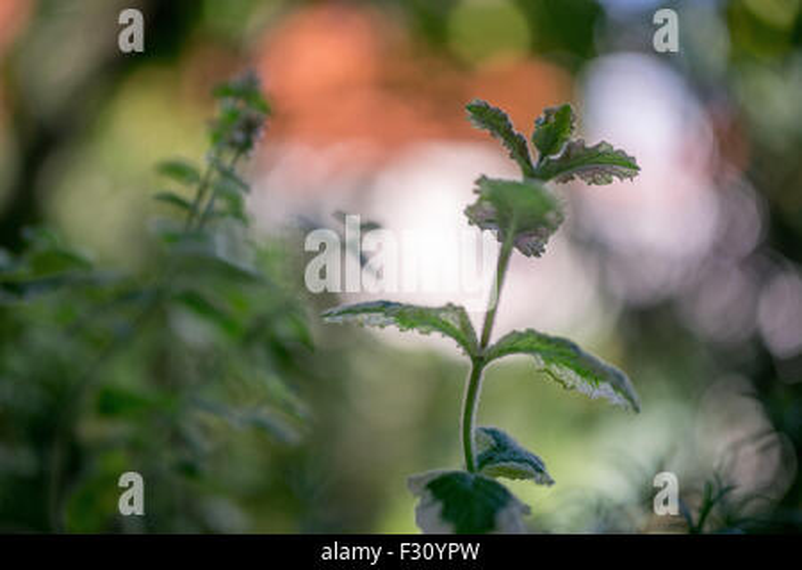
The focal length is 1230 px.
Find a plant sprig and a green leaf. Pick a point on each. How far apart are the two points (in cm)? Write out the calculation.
Plant sprig: at (551, 357), depth ≈ 35.8 cm
Green leaf: at (569, 366), depth ≈ 35.7 cm
Offset across the image ≈ 0.6 cm
Depth offset = 35.8 - 35.7 = 0.1 cm
Total distance = √(offset across the image² + depth offset²) = √(0.6² + 0.1²) = 0.6 cm
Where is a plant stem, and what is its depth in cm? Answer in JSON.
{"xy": [480, 360], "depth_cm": 36.1}
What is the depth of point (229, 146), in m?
0.461
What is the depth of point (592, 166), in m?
0.362
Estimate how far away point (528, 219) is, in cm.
34.9
